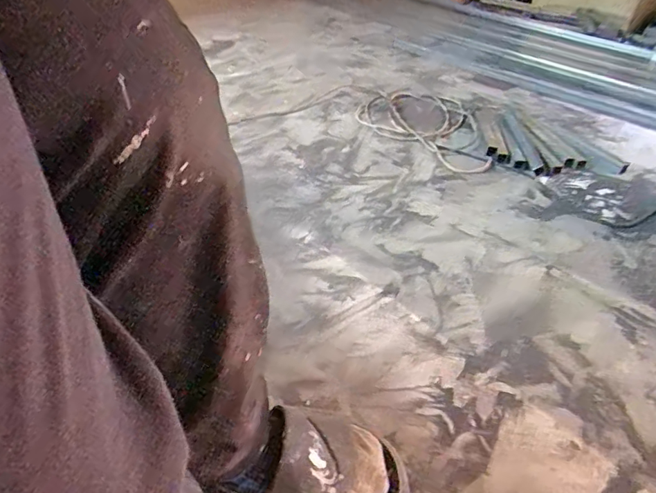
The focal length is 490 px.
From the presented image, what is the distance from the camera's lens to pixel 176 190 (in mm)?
246

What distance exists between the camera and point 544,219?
3.032 ft

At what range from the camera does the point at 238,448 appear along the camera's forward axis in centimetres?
42.2

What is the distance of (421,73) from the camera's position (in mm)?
1431

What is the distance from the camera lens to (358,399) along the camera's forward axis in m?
0.632

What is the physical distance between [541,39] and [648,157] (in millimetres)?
610

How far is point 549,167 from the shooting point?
1.013 meters

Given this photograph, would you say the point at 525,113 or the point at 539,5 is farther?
the point at 539,5

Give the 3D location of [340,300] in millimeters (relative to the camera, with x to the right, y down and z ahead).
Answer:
(20, 84, 770)

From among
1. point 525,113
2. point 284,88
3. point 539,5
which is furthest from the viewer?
point 539,5

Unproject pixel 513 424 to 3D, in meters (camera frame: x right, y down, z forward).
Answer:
(0.230, 0.220, 0.613)

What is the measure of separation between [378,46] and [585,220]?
93.0cm

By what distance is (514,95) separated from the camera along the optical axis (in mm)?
1318

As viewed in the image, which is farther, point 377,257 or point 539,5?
point 539,5

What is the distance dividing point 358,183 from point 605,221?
46.9 centimetres

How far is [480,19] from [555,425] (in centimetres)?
139.3

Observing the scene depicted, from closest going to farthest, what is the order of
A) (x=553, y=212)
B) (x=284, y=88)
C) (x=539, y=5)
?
(x=553, y=212), (x=284, y=88), (x=539, y=5)

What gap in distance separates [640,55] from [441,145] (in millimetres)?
784

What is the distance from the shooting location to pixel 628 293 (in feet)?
2.557

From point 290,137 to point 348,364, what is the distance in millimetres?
632

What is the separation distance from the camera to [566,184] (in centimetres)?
99.1

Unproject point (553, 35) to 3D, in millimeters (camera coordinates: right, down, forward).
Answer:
(677, -633, 1482)

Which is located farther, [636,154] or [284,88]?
[284,88]
